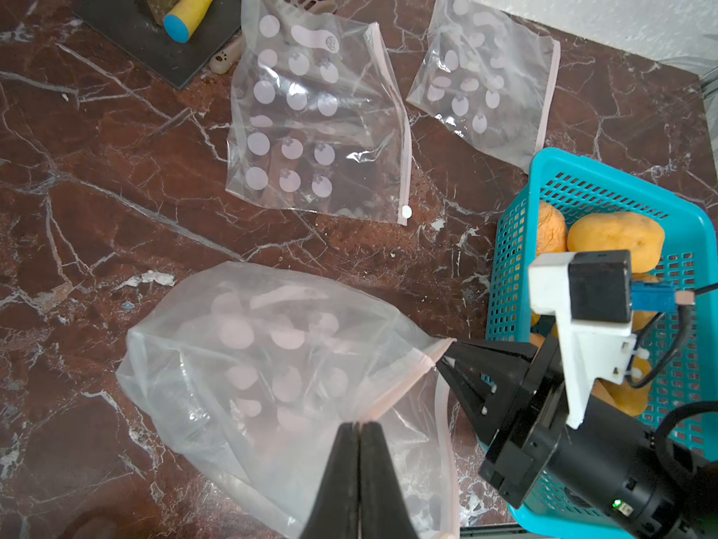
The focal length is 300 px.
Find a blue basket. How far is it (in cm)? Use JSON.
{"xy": [572, 182], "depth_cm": 35.9}
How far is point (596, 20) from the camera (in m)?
0.537
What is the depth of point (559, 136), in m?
0.482
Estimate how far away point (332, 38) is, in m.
0.390
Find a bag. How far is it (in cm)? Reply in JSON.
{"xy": [318, 137], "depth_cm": 37.5}
